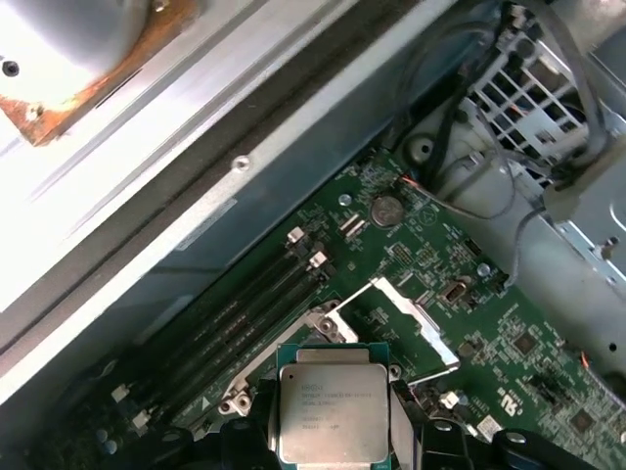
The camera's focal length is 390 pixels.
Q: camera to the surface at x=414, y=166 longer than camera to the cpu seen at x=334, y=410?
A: yep
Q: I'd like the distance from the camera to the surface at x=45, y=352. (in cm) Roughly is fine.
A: 10
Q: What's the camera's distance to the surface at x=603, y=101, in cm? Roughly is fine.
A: 18
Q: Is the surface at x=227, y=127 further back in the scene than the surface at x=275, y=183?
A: nope
